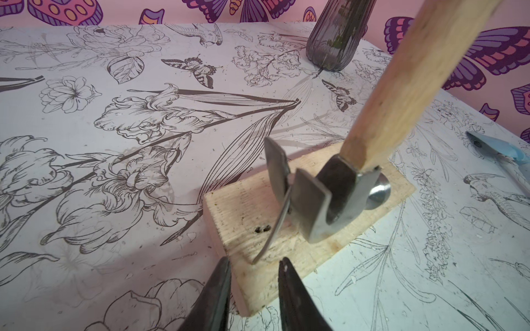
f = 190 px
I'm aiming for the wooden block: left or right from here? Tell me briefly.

Easy: left.

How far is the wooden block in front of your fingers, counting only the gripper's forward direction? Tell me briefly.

Approximately 2.0 in.

